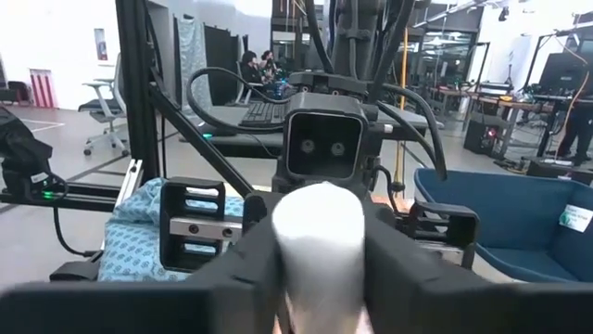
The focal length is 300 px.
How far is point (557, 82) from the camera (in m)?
3.472
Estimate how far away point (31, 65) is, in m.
4.309
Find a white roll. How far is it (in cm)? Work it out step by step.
Location: (318, 214)
Opposite edges: (283, 258), (363, 258)
Apparent span = 363 - 283 = 80 px
Real span ~ 2.2 cm
Depth = focal length * real span / apparent span = 300 * 2.2 / 80 = 8.2 cm
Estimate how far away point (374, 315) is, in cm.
8.5
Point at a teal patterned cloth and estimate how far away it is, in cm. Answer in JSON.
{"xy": [131, 261], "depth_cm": 36.1}
